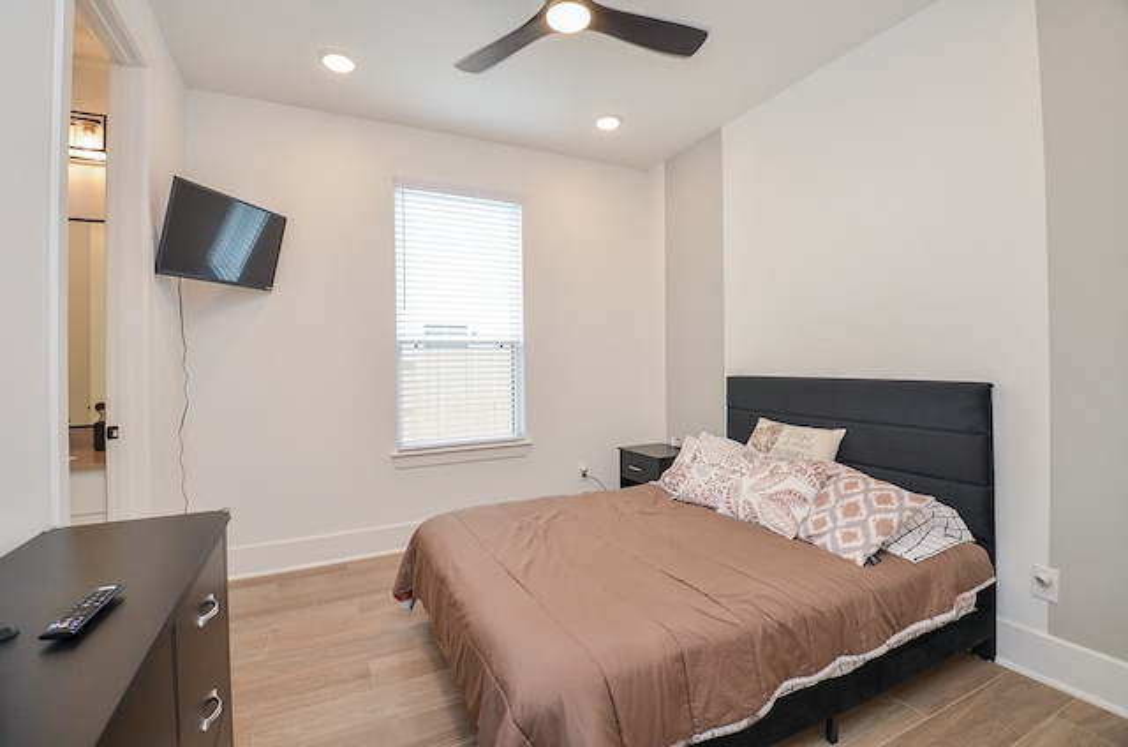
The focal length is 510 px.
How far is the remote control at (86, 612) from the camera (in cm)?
88.2
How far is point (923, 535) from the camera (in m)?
2.049
